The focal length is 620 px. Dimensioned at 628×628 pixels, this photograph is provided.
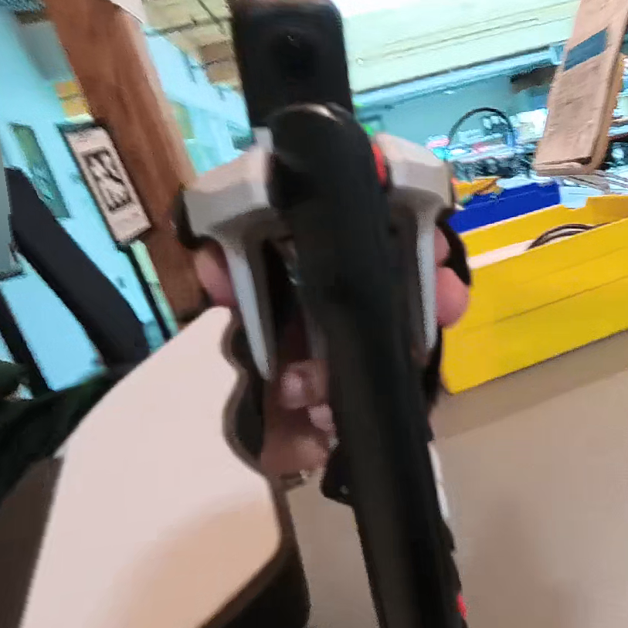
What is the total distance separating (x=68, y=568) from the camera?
0.079 metres

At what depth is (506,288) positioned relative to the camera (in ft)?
1.614

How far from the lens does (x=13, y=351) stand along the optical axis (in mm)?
939

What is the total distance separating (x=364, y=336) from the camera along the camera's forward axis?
0.140m

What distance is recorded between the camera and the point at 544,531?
0.298m

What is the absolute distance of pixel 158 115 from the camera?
1.910 metres

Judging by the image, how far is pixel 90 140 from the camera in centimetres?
174.4

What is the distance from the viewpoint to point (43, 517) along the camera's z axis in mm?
87
